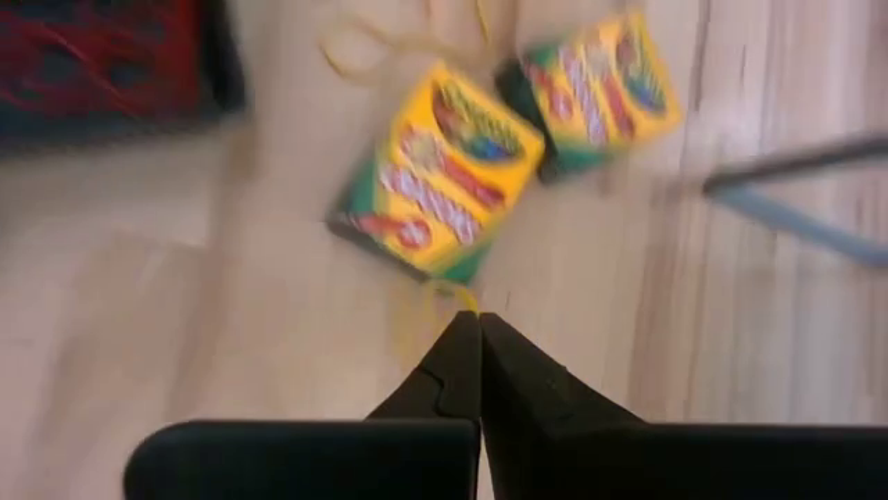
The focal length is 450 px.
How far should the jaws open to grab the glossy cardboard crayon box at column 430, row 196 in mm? 72 millimeters.
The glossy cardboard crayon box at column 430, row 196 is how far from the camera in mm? 217 millimeters.
